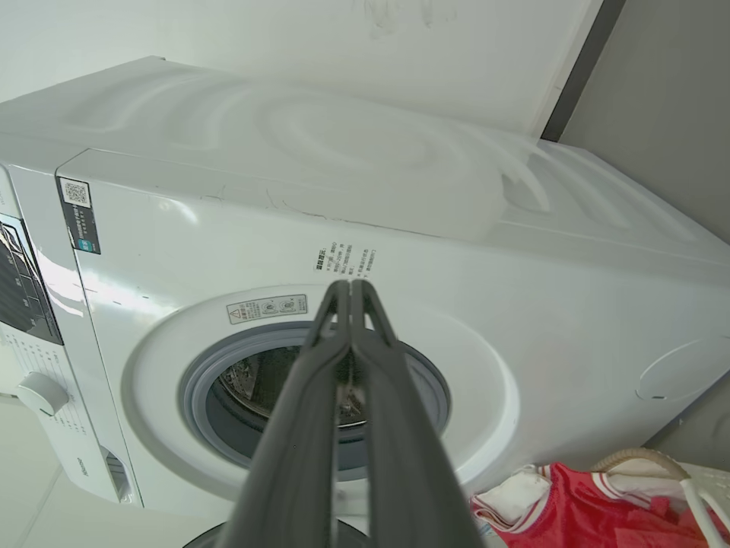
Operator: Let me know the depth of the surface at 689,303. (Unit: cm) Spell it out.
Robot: Thirty-six centimetres
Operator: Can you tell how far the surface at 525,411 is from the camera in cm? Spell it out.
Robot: Forty-five centimetres
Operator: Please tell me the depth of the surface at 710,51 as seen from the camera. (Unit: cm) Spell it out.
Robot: Fifty-three centimetres
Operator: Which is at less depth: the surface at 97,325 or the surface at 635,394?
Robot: The surface at 97,325
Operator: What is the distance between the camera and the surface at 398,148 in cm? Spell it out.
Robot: Forty-nine centimetres
